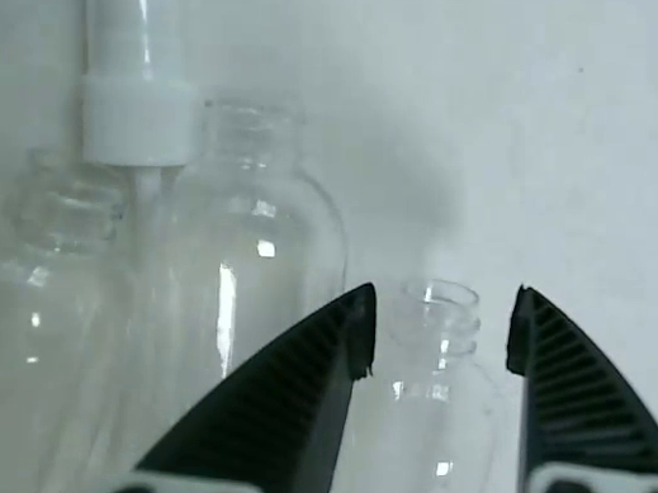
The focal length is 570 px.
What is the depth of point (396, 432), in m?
0.17
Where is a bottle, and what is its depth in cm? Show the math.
Pixel: (64, 281)
Opposite edges: (64, 159), (64, 488)
Apparent size = 488 − 159 = 329 px
Actual size ≈ 8.9 cm
Distance = focal length × actual size / apparent size = 570 × 8.9 / 329 = 15.4 cm
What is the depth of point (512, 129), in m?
0.15
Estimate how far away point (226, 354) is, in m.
0.15
